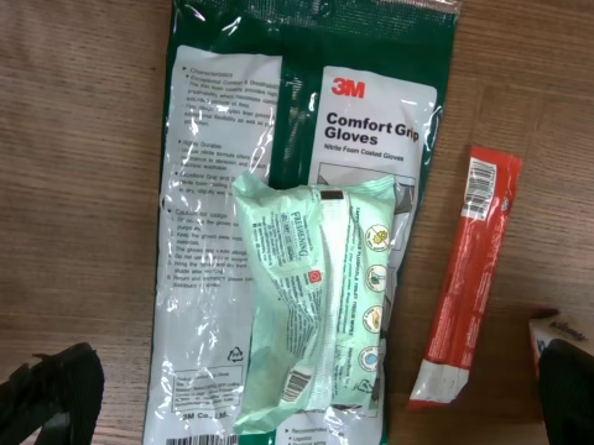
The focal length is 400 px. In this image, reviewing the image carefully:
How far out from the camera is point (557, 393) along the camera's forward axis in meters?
0.082

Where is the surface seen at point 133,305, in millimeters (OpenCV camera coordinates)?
(-87, 45, 222)

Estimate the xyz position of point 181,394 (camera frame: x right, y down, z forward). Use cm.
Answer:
(-5.7, 8.6, 20.5)

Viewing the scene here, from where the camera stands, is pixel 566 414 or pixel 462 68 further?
pixel 462 68

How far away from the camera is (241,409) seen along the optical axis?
0.190 m

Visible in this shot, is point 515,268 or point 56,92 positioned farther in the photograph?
point 515,268

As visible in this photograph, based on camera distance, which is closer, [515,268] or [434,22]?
[434,22]

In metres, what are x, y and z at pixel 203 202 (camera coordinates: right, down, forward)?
(-0.044, -0.010, 0.197)

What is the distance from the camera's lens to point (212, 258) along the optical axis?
7.88 inches

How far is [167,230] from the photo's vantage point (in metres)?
0.198

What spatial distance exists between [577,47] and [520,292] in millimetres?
144

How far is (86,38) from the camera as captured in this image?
20.4 centimetres

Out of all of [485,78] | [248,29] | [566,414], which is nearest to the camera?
[566,414]

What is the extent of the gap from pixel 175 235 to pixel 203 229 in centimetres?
1.4

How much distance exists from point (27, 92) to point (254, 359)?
0.172m

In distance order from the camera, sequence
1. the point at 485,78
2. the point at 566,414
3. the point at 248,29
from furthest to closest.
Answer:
the point at 485,78 > the point at 248,29 > the point at 566,414

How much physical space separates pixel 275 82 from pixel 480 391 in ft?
0.707

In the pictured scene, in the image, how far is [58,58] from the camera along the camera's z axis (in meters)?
0.205

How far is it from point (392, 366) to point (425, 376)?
0.021m

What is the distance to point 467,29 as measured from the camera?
8.26 inches

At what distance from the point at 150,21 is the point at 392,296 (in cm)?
18.9

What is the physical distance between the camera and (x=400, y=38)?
0.199 meters

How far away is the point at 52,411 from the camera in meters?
0.068
